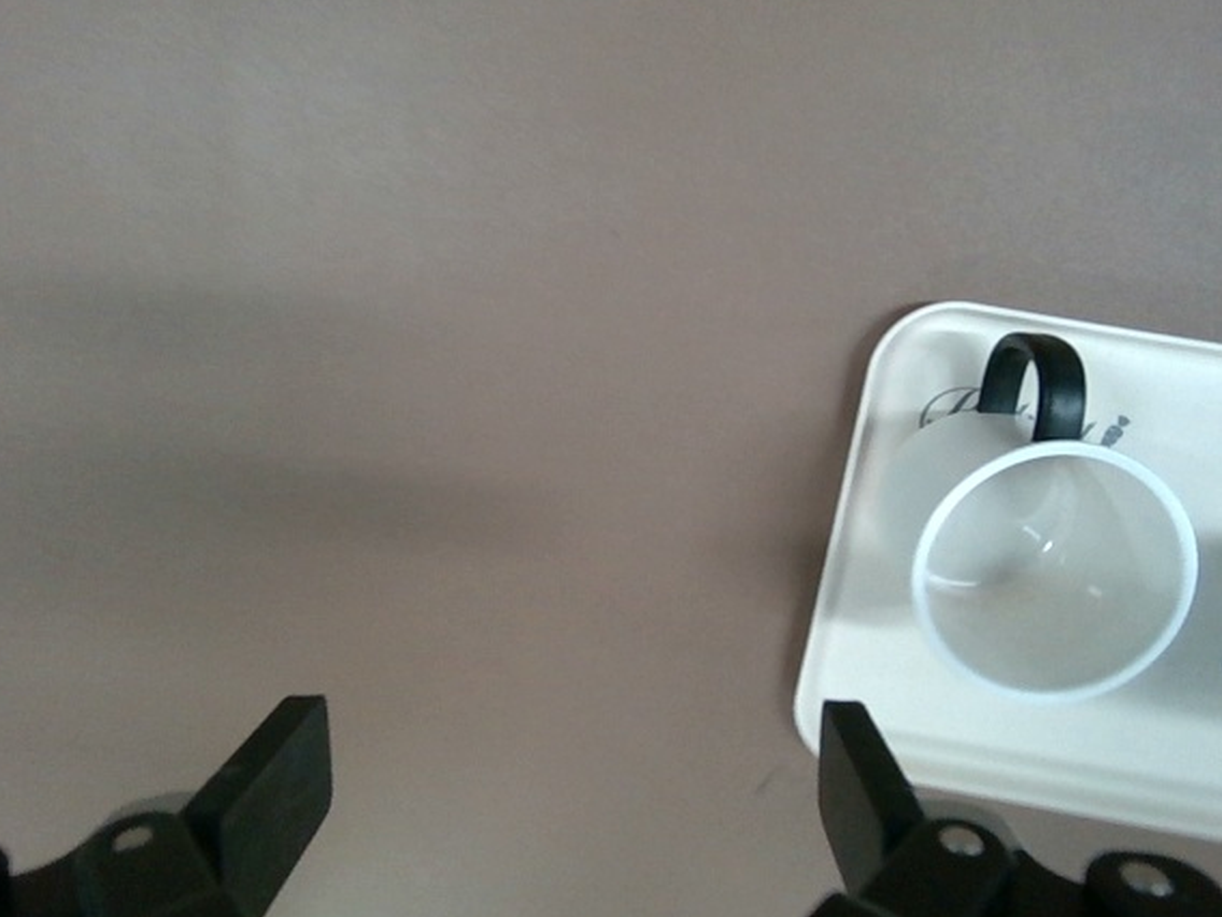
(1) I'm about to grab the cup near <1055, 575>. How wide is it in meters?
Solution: around 0.088 metres
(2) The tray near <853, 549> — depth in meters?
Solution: around 0.369 metres
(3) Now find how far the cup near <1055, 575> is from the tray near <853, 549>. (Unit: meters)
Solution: around 0.086 metres
